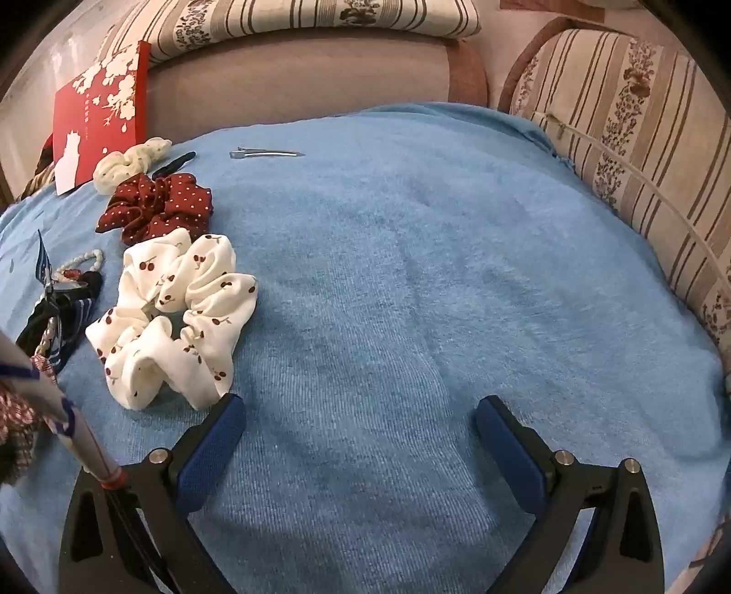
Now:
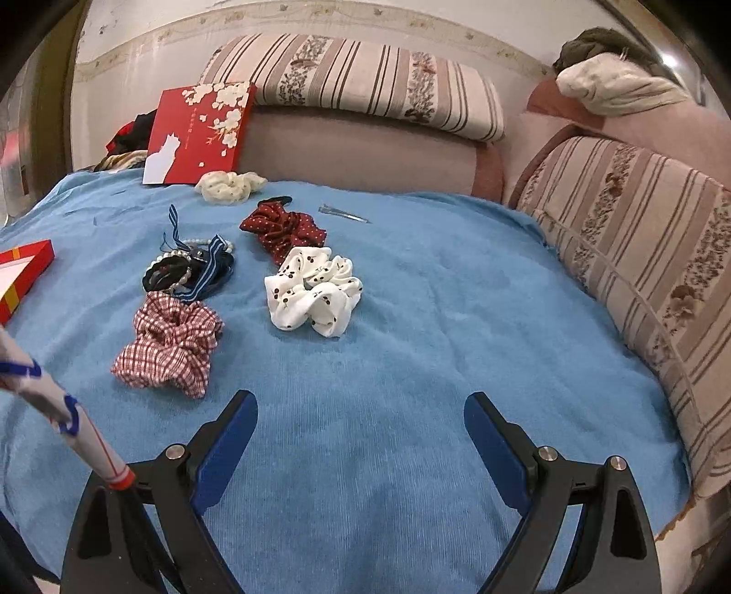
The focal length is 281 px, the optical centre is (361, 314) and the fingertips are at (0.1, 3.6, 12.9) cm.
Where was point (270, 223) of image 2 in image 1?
[127, 209]
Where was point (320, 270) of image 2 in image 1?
[161, 283]
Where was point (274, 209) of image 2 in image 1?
[136, 185]
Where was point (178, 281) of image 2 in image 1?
[44, 338]
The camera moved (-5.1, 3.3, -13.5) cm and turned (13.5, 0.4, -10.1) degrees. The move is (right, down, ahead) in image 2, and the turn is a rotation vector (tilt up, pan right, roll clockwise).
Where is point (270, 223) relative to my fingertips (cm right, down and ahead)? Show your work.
Same point in image 1: (127, 209)
Lens distortion: too large to triangulate
Depth by eye ≈ 28.2 cm
Right of the camera ≈ -9.8 cm
Down from the camera ≈ -9.9 cm
Offset = (right, down, depth) − fingertips = (-9.8, -9.9, 28.2) − (0.1, 3.6, 12.9) = (-9.9, -13.5, 15.3) cm
Between the fingers? no
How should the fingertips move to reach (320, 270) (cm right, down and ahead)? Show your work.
Same point in image 1: (161, 283)
Lens distortion: too large to triangulate
Depth by eye ≈ 24.1 cm
Right of the camera = (x − centre x) × depth ÷ focal length = (320 − 361) × 24.1 ÷ 281 = -3.5 cm
Down from the camera = (y − centre y) × depth ÷ focal length = (270 − 314) × 24.1 ÷ 281 = -3.8 cm
Offset = (right, down, depth) − fingertips = (-3.5, -3.8, 24.1) − (0.1, 3.6, 12.9) = (-3.6, -7.4, 11.2) cm
Between the fingers? no
